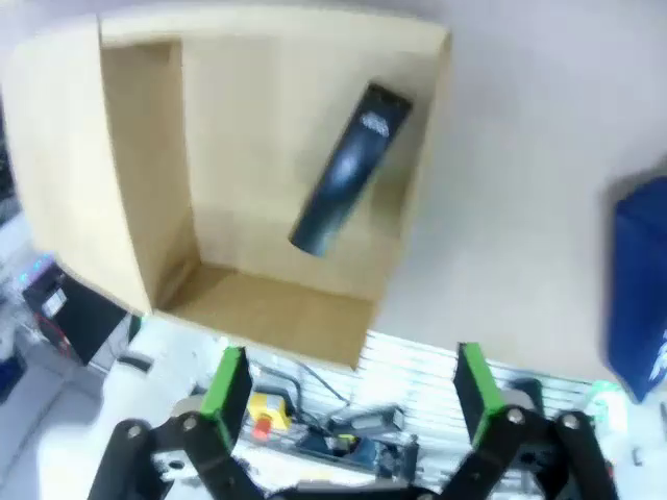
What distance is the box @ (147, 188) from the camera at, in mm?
around 251 mm
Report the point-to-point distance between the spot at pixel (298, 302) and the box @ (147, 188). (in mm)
around 158 mm
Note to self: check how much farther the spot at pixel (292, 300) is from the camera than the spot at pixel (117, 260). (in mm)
around 56 mm
